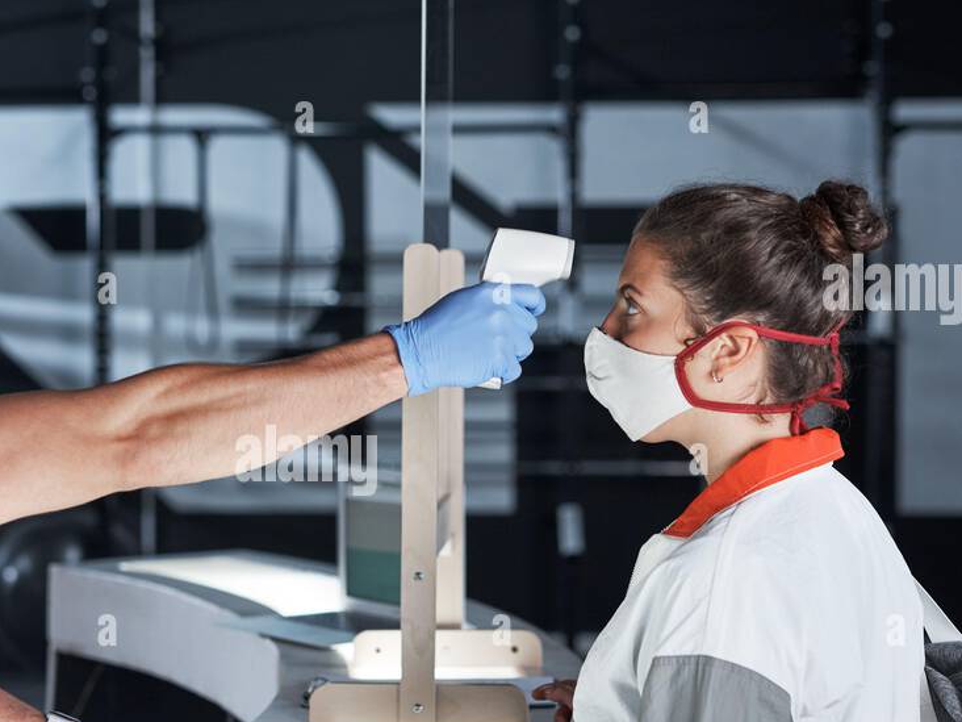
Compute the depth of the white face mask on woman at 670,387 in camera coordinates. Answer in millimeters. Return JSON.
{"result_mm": 1999}

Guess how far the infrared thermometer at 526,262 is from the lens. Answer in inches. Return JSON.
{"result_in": 81.5}

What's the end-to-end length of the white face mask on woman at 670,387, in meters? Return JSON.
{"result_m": 0.210}

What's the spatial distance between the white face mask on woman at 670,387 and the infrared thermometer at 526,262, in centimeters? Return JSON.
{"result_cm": 17.1}

